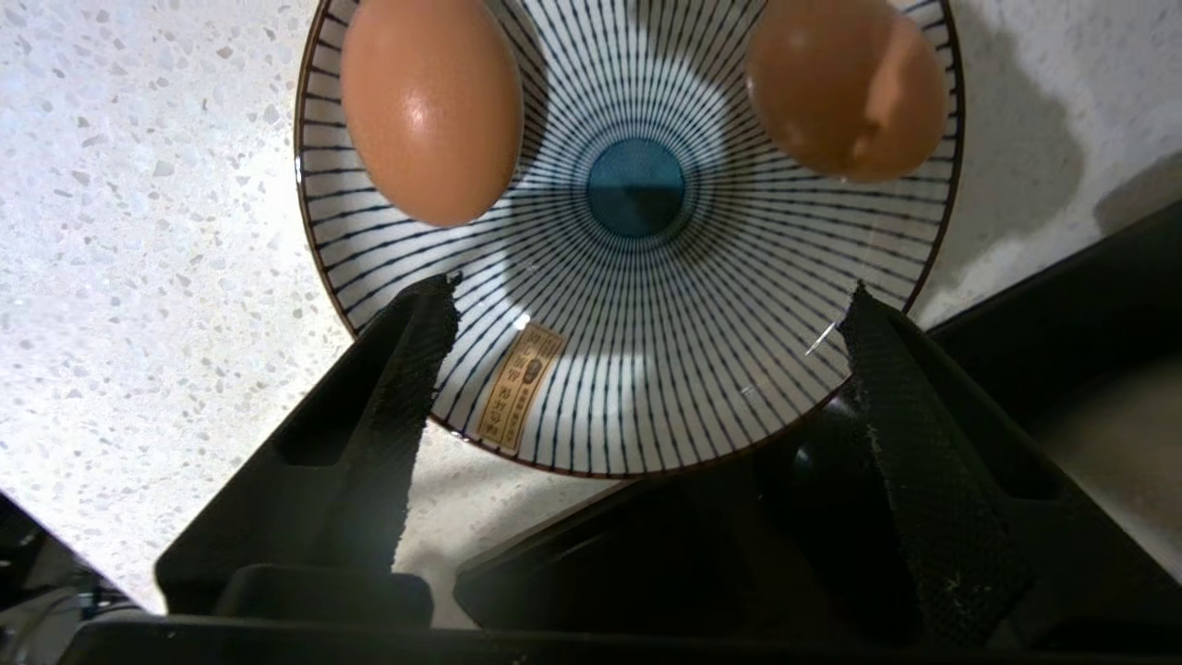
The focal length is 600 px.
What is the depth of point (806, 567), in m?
0.248
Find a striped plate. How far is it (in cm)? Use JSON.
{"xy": [646, 388], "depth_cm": 19.7}
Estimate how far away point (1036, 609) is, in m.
0.068
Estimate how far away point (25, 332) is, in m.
0.184
